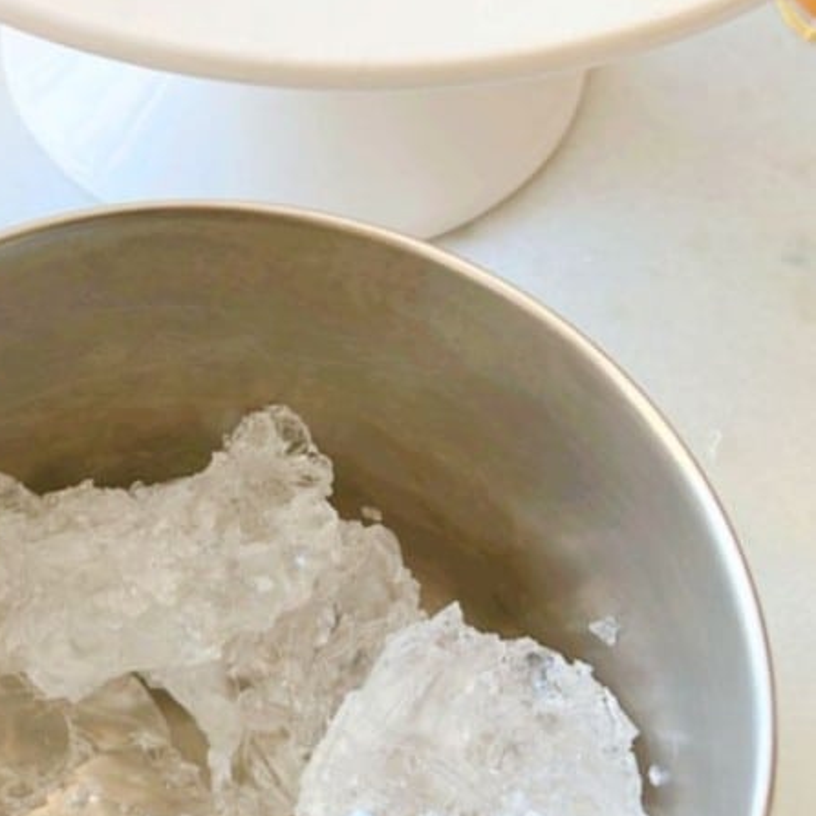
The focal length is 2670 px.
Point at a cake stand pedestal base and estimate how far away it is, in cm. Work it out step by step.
Pixel: (288, 136)
Edge pixels: (19, 114), (547, 152)
Apparent size = sqrt((547 - 19)^2 + (152 - 114)^2) = 529 px
Real size: about 11.4 cm
Depth = focal length * real size / apparent size = 2670 * 11.4 / 529 = 57.5 cm
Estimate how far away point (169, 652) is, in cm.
50.3
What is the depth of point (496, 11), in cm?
48.0
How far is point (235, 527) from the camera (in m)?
0.504
